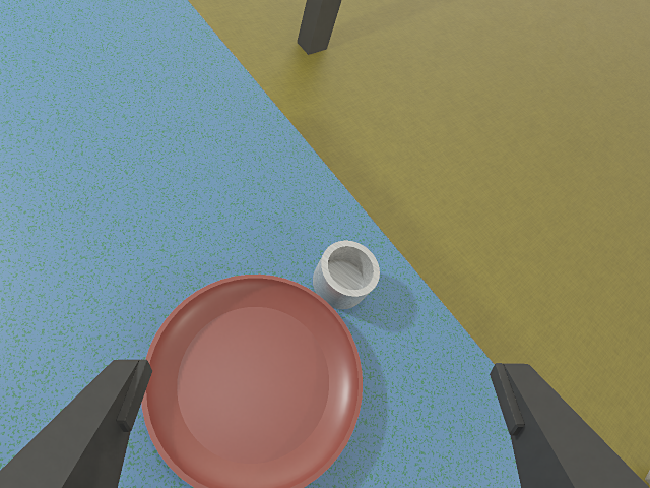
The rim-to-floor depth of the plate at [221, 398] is 1.4cm.
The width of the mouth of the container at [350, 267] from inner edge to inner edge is 3.5cm.
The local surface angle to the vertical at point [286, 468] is 60 deg.
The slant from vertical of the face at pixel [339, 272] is 90 deg.
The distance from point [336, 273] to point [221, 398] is 11.9cm.
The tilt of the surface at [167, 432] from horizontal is 38 deg.
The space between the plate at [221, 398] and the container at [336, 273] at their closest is 0.6cm.
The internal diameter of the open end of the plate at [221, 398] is 13.0cm.
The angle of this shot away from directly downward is 33 deg.
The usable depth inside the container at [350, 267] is 2.1cm.
